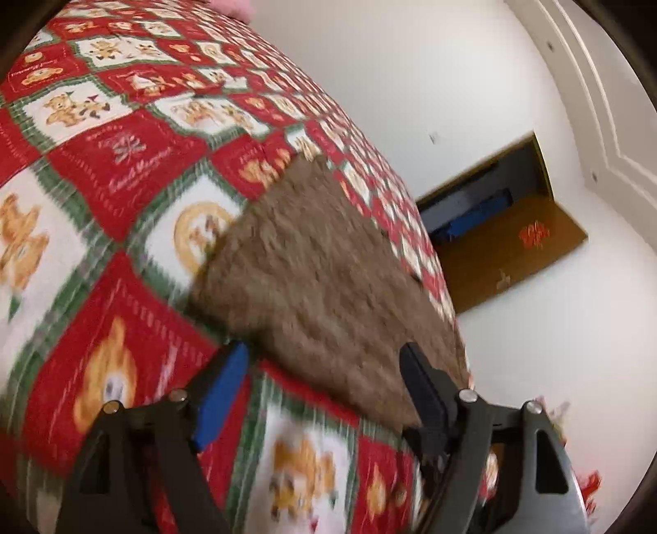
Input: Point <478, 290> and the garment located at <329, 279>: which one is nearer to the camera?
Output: the garment located at <329, 279>
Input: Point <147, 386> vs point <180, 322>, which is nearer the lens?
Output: point <147, 386>
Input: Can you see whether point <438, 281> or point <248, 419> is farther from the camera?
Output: point <438, 281>
